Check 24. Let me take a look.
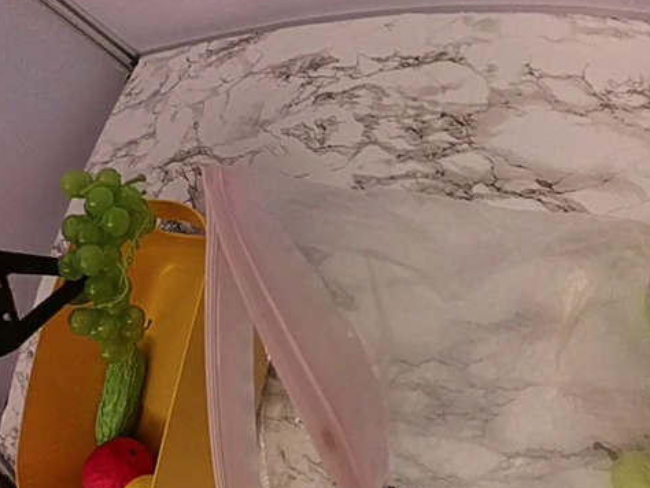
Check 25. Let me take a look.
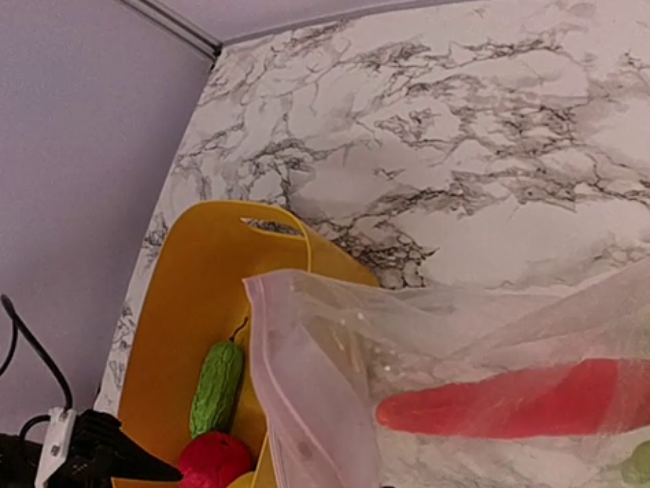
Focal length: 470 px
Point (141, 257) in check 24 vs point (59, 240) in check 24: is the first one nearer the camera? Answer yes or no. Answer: Yes.
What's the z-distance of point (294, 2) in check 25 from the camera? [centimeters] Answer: Point (294, 2) in check 25 sits about 61.7 cm away.
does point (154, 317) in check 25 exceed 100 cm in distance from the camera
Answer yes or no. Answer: No.
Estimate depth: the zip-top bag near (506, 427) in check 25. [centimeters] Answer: I'd say 29.5 cm.
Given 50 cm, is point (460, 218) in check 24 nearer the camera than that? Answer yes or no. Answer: Yes.
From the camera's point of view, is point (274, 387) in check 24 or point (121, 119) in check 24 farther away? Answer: That would be point (121, 119) in check 24.
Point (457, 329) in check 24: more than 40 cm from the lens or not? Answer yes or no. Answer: No.
